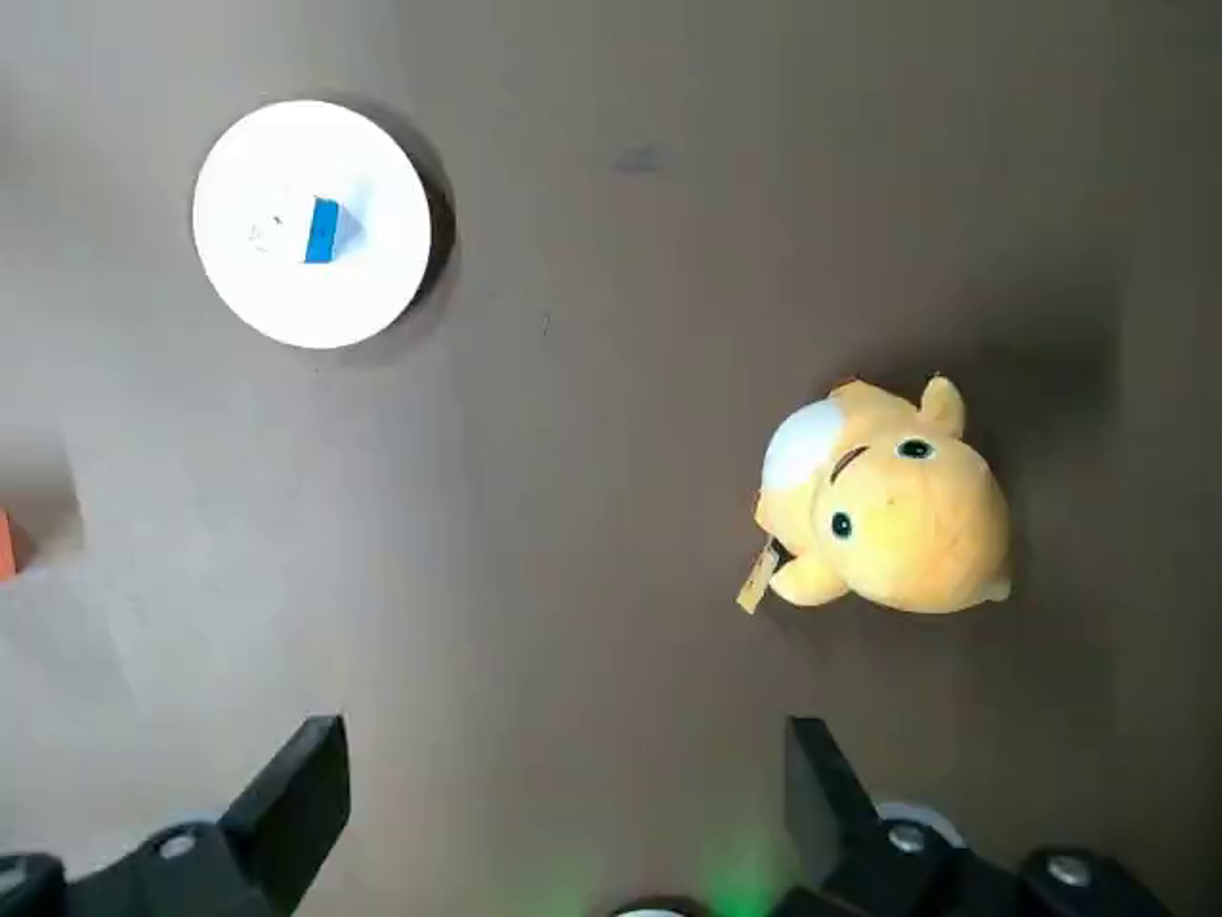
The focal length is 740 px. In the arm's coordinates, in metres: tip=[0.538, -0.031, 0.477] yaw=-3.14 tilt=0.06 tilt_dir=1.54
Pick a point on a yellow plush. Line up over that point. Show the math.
Yellow plush: at (888, 505)
Going straight down, the gripper lands at: (606, 429)
Error right in the picture ≈ 0.160 m
Error up in the picture ≈ -0.015 m
Picture right, in the arm's axes = (cos(yaw), sin(yaw)) = (cos(-3.14), sin(-3.14)) = (-1.000, -0.002)
Picture up, in the arm's axes = (-sin(yaw), cos(yaw)) = (0.002, -1.000)
Move = error right × picture right + error up × picture up = 0.160 × (-1.000, -0.002) + (-0.015) × (0.002, -1.000) = (-0.160, 0.015) m
Goal = tip + move = (0.538, -0.031) + (-0.160, 0.015) = (0.378, -0.016) m
Distance to move = √((-0.160)² + 0.015²) = 0.161 m
Lined up before moving (within 0.02 m)? 0.161 ≥ 0.02, so no
